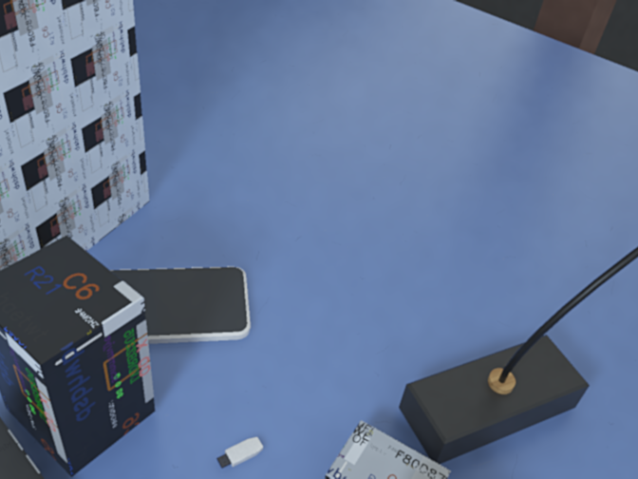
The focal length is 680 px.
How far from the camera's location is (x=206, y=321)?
52.8 centimetres

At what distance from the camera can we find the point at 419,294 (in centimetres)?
58.4

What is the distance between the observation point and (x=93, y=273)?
1.323ft

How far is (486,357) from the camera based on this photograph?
0.498 meters

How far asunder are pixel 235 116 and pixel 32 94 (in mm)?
315

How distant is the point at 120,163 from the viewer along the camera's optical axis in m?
0.570

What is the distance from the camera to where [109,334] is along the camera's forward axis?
15.25 inches

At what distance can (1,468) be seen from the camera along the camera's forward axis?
0.416 meters

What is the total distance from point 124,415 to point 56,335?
4.00 inches

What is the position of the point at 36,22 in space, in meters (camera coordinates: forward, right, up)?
(0.433, -0.178, 0.137)

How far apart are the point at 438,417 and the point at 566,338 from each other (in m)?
0.171

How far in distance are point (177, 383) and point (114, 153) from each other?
19.6cm

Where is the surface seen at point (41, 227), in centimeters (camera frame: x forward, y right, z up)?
(51.7, -20.9, 0.9)

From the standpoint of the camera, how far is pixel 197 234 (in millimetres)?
609

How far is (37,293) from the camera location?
1.273 ft

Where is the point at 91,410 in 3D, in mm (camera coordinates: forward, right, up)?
(413, -137, -103)
